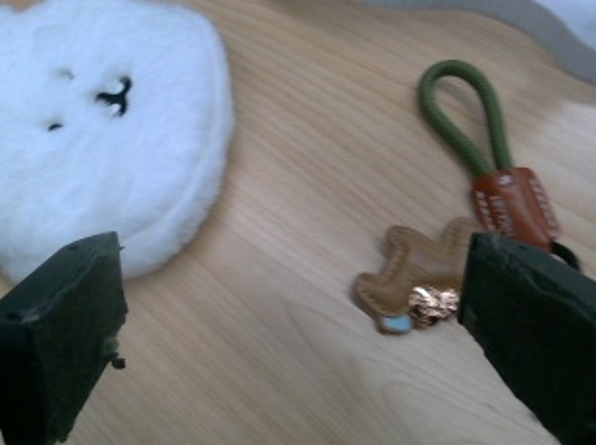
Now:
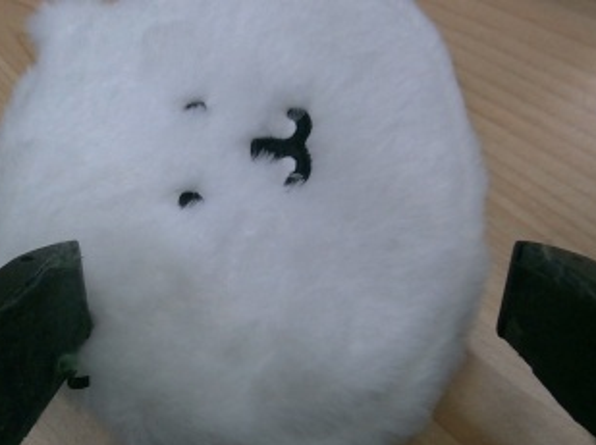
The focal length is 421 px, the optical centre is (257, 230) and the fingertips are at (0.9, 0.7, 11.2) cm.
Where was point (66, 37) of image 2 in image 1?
out of view
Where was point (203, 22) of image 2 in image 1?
[73, 25]
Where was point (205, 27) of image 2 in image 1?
[74, 29]
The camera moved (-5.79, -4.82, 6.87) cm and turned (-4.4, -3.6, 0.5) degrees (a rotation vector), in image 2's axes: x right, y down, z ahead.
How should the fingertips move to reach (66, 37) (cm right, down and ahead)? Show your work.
Same point in image 1: out of view, so can't triangulate
Depth ~ 12.1 cm
Right of the camera = (x - centre x) * depth / focal length = (66 - 257) * 12.1 / 421 = -5.5 cm
Down from the camera = (y - centre y) * depth / focal length = (37 - 230) * 12.1 / 421 = -5.5 cm
From the fingertips = (right, down, depth) - fingertips = (-5.5, -5.5, 12.1) - (0.9, 0.7, 11.2) = (-6.4, -6.2, 0.9) cm
Would closing now pinch that exact spot? no
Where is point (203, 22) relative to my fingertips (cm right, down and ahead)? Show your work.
Same point in image 1: (73, 25)
Lens distortion: small
Without the rotation = (73, 25) rotated by (4.4, 3.6, -0.5) degrees = (95, -9)
Disparity in x = 95 - 203 = -108 px
Pixels from centre = 95 - 257 = -162 px
Depth = (focal length * move right - pixels from centre * move ahead) / disparity = (421 * (-5.79) - (-162) * 6.87) / (-108) = (-2437.59 - (-1112.94)) / (-108) = -1324.65 / (-108) = 12.3 cm
Right of the camera = (x - centre x) * depth / focal length = (203 - 257) * 12.3 / 421 = -1.6 cm
Down from the camera = (y - centre y) * depth / focal length = (22 - 230) * 12.3 / 421 = -6.1 cm
From the fingertips = (right, down, depth) - fingertips = (-1.6, -6.1, 12.3) - (0.9, 0.7, 11.2) = (-2.5, -6.8, 1.1) cm
Would closing now pinch that exact spot? no
